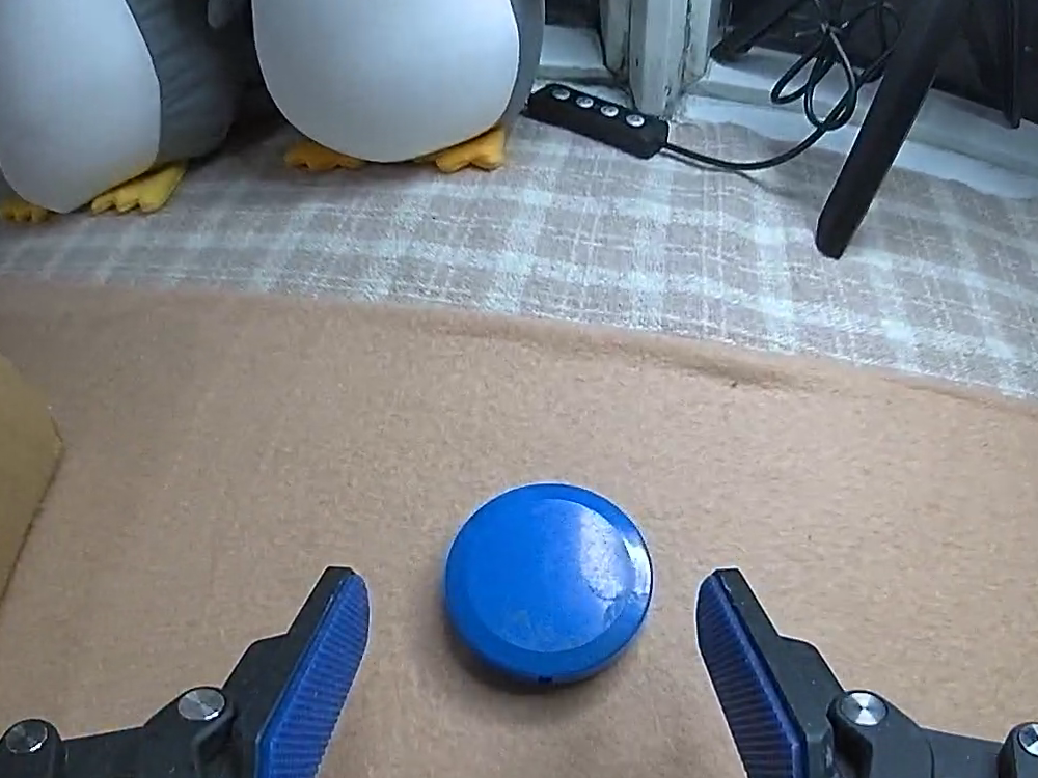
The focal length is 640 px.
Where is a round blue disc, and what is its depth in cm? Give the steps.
Position in the image: (547, 565)
Opposite edges: (445, 584), (651, 584)
Size in pixels = 651 - 445 = 206 px
Actual size: about 4.9 cm
Distance = focal length * actual size / size in pixels = 640 * 4.9 / 206 = 15.2 cm
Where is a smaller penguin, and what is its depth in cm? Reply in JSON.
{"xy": [69, 8], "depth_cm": 18.9}
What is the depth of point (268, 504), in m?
0.18
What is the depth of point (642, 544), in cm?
15.3
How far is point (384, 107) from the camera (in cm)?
23.1
